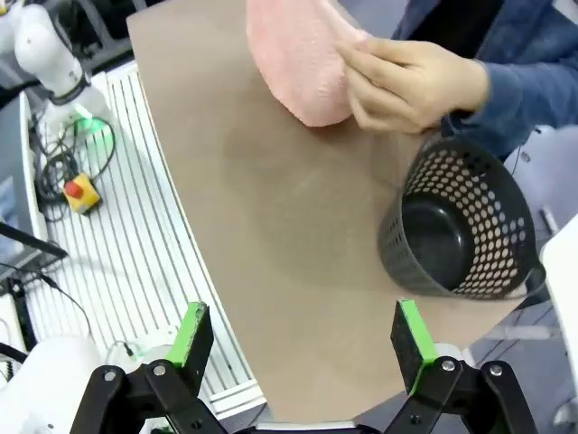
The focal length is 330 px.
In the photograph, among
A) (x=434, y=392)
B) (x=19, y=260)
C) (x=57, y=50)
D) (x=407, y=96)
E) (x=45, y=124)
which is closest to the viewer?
(x=434, y=392)

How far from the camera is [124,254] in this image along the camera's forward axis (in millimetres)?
727

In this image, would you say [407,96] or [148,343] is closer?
[407,96]

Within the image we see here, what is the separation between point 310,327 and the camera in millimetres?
565

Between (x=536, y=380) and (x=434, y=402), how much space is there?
2.070 m

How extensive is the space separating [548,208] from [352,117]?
182.3 centimetres

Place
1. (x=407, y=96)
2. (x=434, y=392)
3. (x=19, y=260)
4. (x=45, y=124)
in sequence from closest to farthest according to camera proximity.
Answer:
(x=434, y=392) < (x=407, y=96) < (x=19, y=260) < (x=45, y=124)

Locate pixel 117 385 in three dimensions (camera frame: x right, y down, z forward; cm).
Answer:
(-5.7, 5.4, 8.8)

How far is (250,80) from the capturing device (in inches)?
27.85

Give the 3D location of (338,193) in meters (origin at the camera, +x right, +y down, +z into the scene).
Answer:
(0.094, -0.057, 0.636)

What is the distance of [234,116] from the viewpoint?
678 millimetres

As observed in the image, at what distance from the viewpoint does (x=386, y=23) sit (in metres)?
1.975

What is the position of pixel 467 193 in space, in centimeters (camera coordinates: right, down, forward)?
(33.2, -5.5, 55.1)

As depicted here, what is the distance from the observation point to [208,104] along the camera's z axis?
0.685 m

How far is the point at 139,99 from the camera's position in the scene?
0.852 meters

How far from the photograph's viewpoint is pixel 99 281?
70.5 cm

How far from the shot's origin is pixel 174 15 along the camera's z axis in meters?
0.777

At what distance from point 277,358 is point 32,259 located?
692 millimetres

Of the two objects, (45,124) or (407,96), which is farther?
(45,124)

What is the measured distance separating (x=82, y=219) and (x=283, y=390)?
0.659m

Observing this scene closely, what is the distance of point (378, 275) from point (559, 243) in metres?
0.526

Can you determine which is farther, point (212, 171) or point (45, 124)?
point (45, 124)

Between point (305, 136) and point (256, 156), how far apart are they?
0.111 metres
